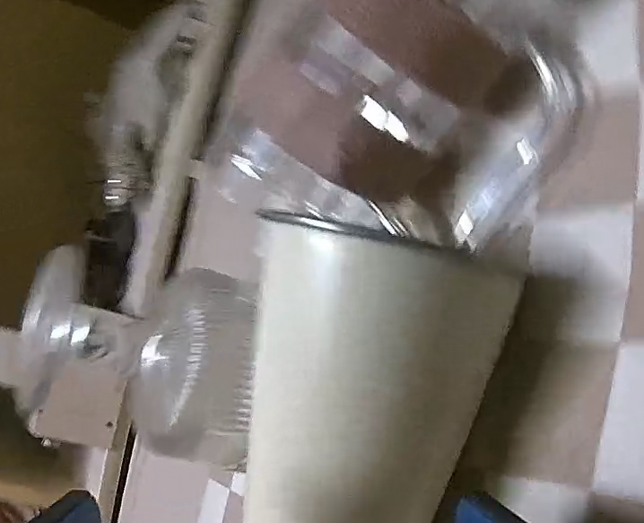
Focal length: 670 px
(1) The spot at pixel 326,441 or the spot at pixel 15,196: which one is farther away from the camera?
Solution: the spot at pixel 15,196
(2) For the spot at pixel 396,71 and the spot at pixel 150,122, whose distance to the camera is larger?
Solution: the spot at pixel 150,122
(3) The spot at pixel 519,48 to the spot at pixel 396,71, how far?
Solution: 4.4 centimeters
(4) From this vantage point, how far off is the spot at pixel 616,16?
Solution: 20.0 centimeters
